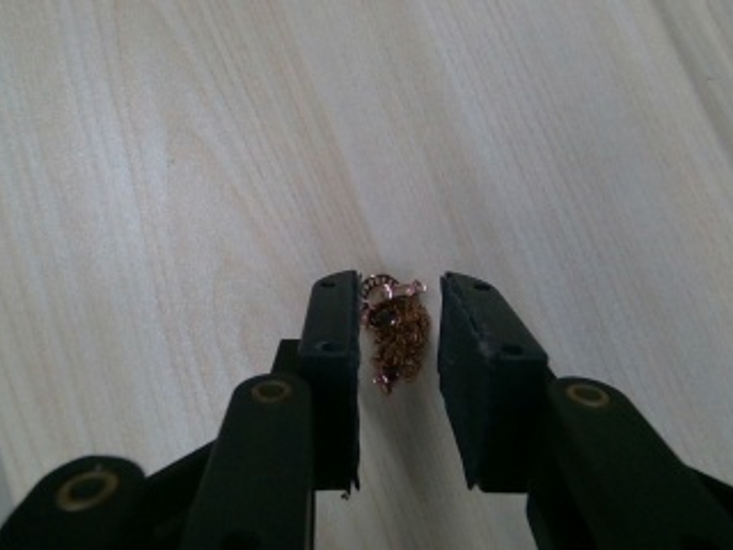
Need depth of the pale wooden table located at <150, 173> from the camera. No need to be exact. Tell me briefly. (Use 'n/a' if it's out of view.)
Close to 13 centimeters.
How much distance lies between the spot at <193, 225> and the spot at <658, 184>, point to point? No need to be exact. Tell me briefly.
Best guess: 12 centimeters.
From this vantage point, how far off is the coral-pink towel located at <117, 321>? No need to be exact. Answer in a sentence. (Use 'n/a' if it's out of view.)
n/a
How far back from the lens is the spot at <37, 301>? No need to be exact. Answer in a sentence.
It's roughly 12 centimeters from the lens.
